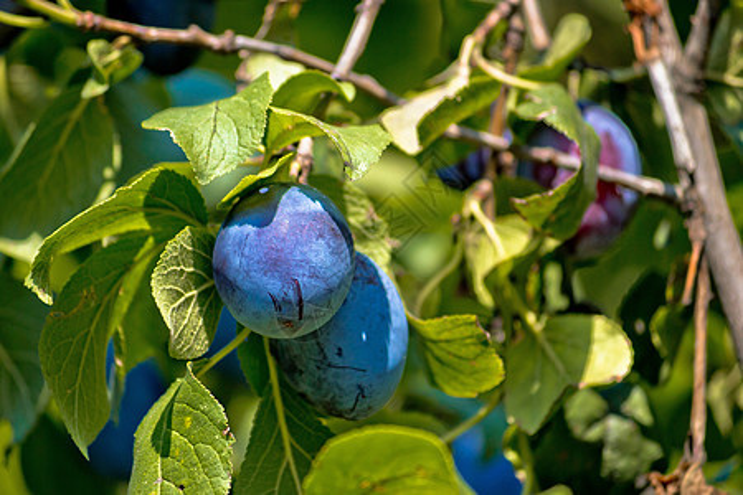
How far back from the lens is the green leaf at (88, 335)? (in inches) 14.1
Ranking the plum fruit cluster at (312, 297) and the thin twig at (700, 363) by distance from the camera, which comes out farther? thin twig
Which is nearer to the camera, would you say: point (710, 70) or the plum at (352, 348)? plum at (352, 348)
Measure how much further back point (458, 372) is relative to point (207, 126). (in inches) 2.1
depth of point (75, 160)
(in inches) 17.2
